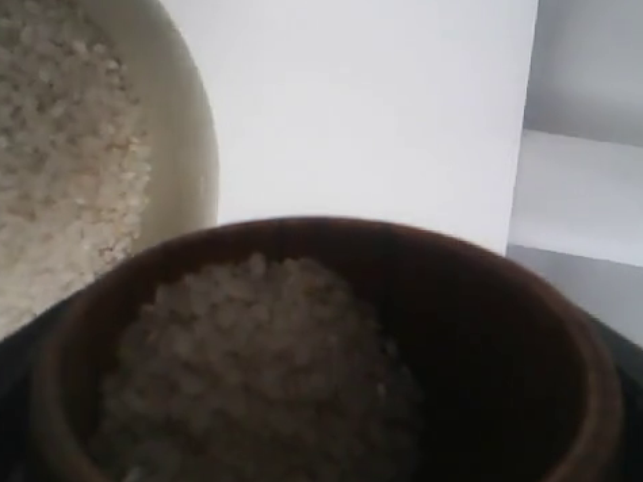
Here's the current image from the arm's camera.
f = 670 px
Q1. Which has the lower depth value, pixel column 613, row 248 or pixel column 38, row 188?
A1. pixel column 38, row 188

Q2. How much distance lies between pixel column 613, row 248 and pixel column 38, row 188, point to point? Use cm. Number only.
A2. 38

Q3. Is pixel column 67, row 293 set back farther from the camera than pixel column 474, row 215?
A3. no

Q4. Between pixel column 80, row 194 and pixel column 600, row 274, what's closest to the camera?
A4. pixel column 80, row 194

Q5. Tell me the distance between the camera and pixel column 516, row 132. Use cm. Number only.
A5. 46

Q6. If you stretched a string from pixel column 474, row 215 straight to pixel column 67, row 293, how long would it be? Use cm. Number only.
A6. 30

